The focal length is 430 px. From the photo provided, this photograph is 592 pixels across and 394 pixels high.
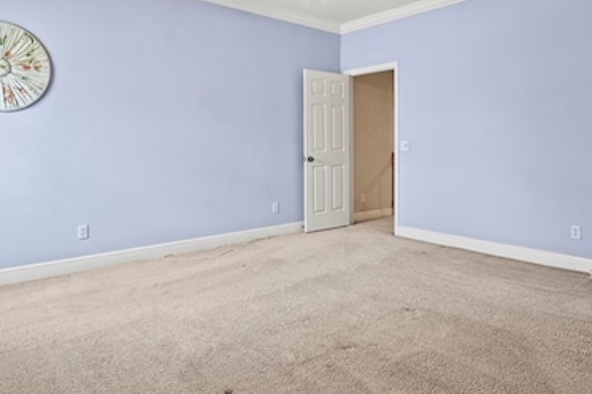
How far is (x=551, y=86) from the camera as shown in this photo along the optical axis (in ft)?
12.8

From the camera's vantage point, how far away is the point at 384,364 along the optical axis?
231cm

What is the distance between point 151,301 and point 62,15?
99.5 inches

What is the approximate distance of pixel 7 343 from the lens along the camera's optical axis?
2.52 meters

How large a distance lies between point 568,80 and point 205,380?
12.6 feet

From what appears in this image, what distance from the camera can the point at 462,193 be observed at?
4699 mm

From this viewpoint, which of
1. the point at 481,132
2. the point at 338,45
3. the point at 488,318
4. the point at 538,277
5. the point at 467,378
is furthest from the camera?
the point at 338,45

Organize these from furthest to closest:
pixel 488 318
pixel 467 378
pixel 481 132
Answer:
pixel 481 132
pixel 488 318
pixel 467 378

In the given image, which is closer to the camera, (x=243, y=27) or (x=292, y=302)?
(x=292, y=302)

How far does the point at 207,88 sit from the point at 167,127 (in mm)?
631

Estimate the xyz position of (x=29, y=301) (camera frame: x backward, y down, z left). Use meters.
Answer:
(-3.16, 0.73, 1.93)

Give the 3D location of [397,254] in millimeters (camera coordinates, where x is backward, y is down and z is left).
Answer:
(-4414, 556, -1023)

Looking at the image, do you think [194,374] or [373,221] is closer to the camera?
[194,374]

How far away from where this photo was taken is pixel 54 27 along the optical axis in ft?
11.4

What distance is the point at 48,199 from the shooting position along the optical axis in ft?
11.8

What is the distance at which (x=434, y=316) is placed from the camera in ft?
9.55

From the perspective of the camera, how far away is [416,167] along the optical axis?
201 inches

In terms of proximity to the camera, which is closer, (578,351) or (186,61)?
(578,351)

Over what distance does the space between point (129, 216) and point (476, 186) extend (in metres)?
3.56

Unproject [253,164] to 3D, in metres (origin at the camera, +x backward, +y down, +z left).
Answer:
(-4.97, -0.41, 0.50)

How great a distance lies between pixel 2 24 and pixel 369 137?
5050 mm

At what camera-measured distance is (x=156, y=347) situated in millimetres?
2495

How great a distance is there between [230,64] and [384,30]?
2.04 metres
